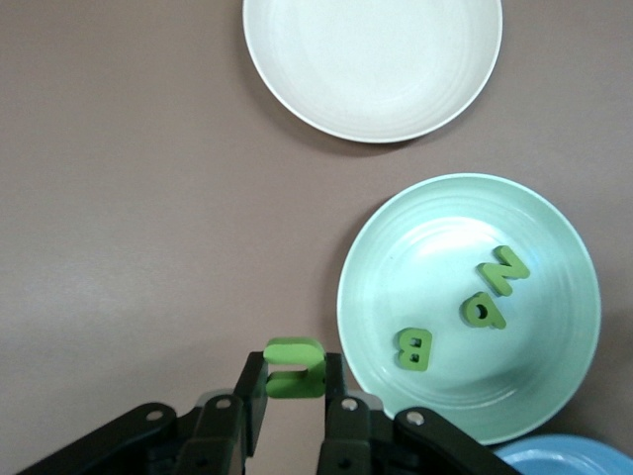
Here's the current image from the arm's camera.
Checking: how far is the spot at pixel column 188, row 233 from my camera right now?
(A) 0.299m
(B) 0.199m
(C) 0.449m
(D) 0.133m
(A) 0.299m
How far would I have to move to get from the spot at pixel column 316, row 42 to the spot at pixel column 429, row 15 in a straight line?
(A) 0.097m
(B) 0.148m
(A) 0.097m
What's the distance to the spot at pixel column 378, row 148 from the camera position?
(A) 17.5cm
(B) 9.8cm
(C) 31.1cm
(C) 31.1cm
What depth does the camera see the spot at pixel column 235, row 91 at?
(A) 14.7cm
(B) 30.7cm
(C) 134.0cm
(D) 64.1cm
(B) 30.7cm
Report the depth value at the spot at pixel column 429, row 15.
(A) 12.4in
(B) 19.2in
(A) 12.4in
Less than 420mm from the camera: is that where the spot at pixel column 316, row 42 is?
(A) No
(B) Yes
(B) Yes
